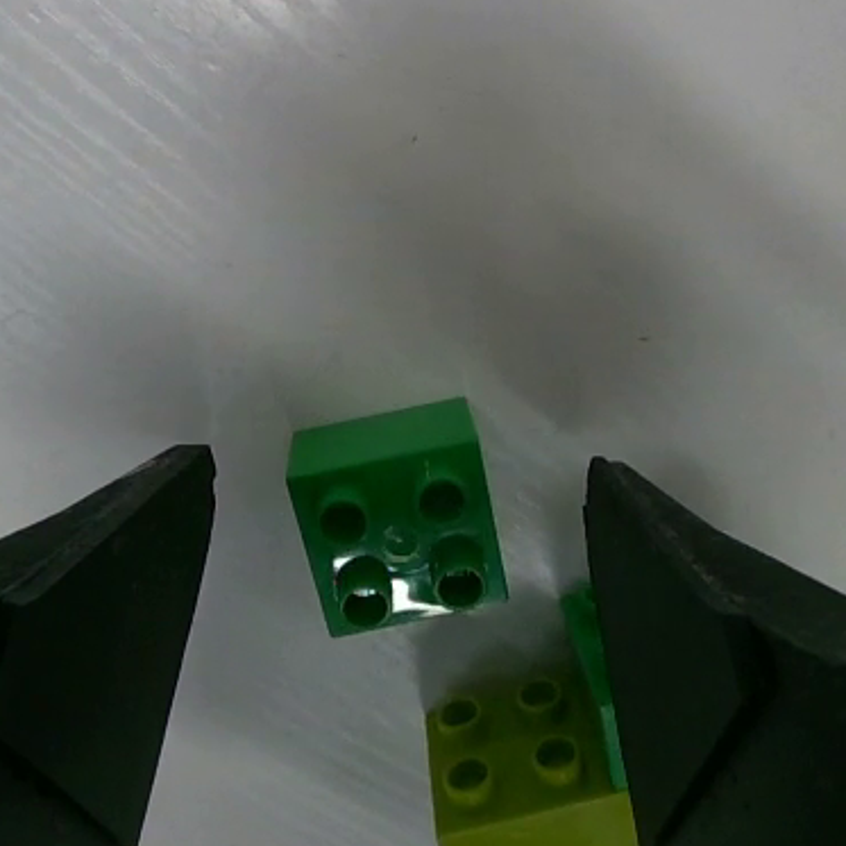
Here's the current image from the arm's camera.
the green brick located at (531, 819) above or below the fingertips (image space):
below
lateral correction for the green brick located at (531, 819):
right by 0.9 inches
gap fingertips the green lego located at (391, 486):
0.3 inches
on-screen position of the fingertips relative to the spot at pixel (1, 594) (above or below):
above
